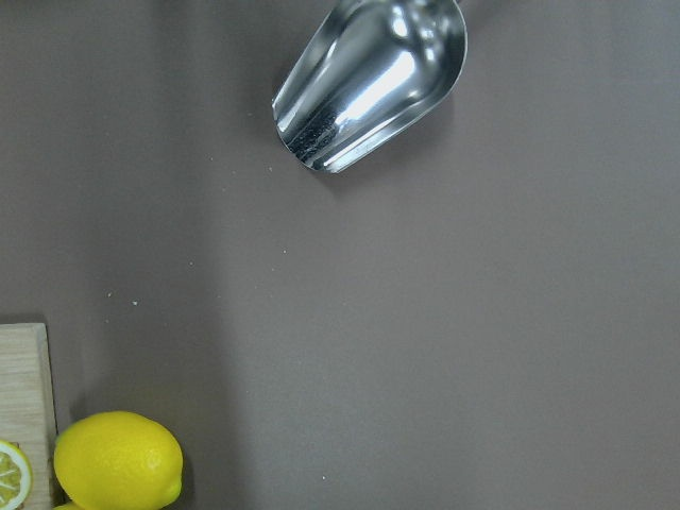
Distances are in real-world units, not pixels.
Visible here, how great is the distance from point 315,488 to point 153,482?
12.5 cm

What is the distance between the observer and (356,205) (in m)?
0.373

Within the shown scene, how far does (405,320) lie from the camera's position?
380 mm

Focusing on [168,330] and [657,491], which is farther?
[657,491]

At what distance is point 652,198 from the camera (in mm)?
384

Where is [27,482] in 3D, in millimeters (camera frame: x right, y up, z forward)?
(-227, -166, 352)

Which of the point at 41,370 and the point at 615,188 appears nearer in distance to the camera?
the point at 41,370

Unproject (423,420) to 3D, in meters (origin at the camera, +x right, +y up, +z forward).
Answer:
(0.064, -0.131, 0.386)

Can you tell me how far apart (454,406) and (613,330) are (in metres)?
0.140

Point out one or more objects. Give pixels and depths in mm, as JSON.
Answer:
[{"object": "metal scoop", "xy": [371, 81], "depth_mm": 343}]

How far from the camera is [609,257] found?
0.386 metres

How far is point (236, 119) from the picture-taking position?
1.195ft

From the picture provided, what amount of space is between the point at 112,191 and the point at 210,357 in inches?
5.65

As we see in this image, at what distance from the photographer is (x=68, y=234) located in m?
0.363

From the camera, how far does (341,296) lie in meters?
0.377

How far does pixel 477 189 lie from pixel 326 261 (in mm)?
128

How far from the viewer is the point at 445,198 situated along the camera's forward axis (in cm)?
37.6

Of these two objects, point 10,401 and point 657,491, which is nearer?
point 10,401
